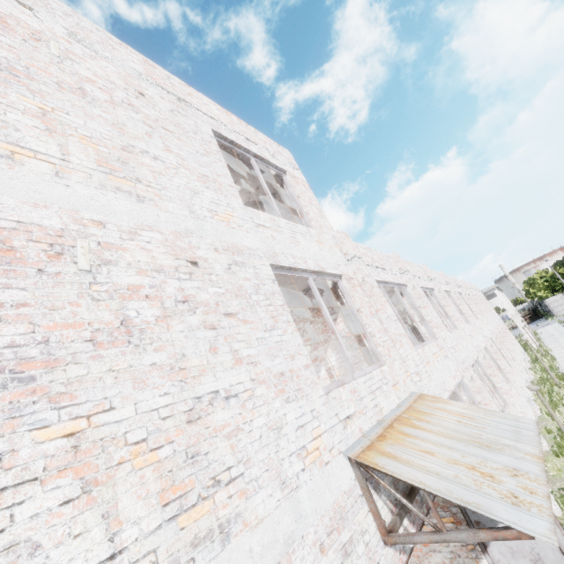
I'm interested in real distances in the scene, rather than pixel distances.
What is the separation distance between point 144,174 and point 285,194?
5.66 meters

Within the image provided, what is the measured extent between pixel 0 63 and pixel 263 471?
5.19m

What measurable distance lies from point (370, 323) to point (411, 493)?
3102 mm

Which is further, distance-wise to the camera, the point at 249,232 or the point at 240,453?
the point at 249,232

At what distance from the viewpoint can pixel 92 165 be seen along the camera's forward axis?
10.7 feet

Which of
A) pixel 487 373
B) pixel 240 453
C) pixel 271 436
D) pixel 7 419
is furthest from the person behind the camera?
pixel 487 373

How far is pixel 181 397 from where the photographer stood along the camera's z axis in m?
2.52

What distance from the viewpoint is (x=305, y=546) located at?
2.57m

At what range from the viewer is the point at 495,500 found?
2787mm

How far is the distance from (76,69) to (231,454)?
5.37 meters

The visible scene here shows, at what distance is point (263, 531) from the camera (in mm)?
2393

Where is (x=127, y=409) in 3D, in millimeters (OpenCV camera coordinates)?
(-1201, 989, 2189)

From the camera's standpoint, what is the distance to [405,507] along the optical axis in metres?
3.69

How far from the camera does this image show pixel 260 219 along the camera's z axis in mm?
5348

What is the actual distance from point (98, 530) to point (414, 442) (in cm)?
367

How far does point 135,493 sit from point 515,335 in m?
70.8

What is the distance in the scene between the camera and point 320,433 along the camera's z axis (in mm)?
3461

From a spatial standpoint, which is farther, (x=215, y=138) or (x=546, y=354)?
(x=546, y=354)

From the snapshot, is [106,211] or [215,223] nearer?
[106,211]

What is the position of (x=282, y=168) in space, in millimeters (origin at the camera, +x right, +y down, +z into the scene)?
(12, -3165, 7883)

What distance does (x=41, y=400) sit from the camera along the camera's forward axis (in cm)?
188

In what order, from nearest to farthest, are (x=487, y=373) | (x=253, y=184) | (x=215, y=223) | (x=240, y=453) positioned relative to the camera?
(x=240, y=453) → (x=215, y=223) → (x=253, y=184) → (x=487, y=373)

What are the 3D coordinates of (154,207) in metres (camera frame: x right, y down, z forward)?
(-1.62, -0.95, 3.58)
